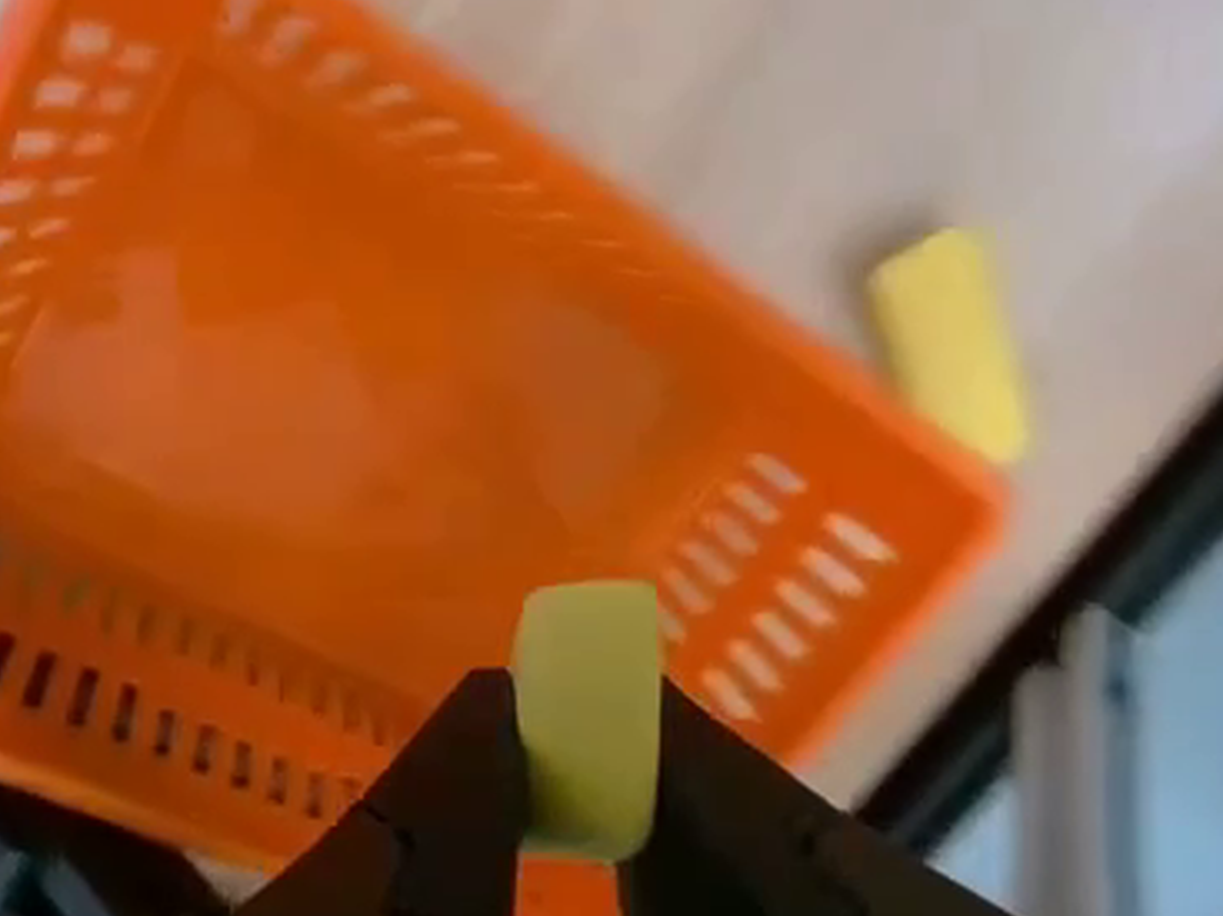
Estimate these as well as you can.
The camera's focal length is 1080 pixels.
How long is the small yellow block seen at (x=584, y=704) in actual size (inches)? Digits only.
0.9

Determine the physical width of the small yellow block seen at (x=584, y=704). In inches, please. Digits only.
0.4

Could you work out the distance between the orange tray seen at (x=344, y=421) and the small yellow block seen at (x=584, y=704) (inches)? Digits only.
5.0

